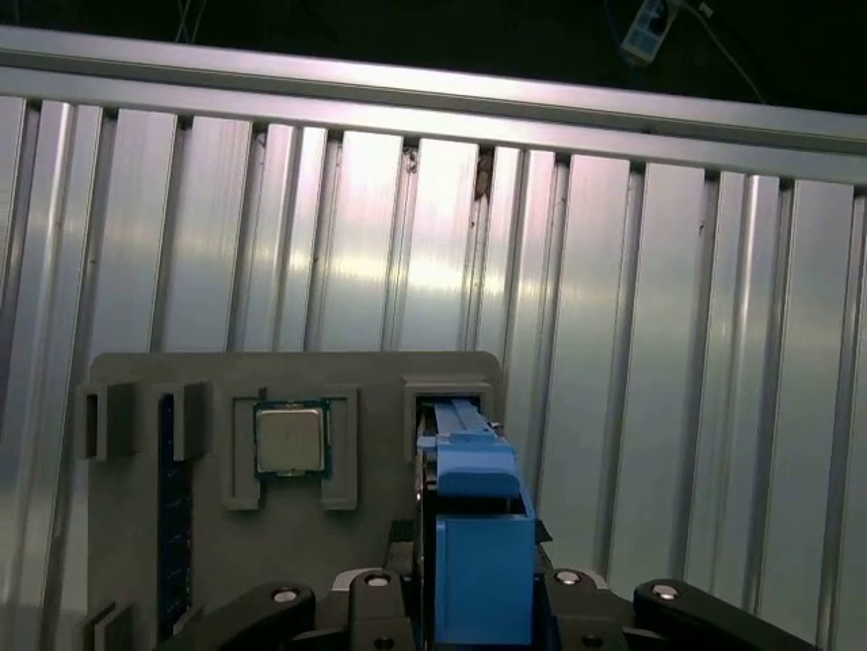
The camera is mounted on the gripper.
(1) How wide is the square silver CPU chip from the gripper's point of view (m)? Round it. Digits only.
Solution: 0.03
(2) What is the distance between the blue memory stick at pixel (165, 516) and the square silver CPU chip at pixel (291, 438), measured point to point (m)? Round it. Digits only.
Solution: 0.07
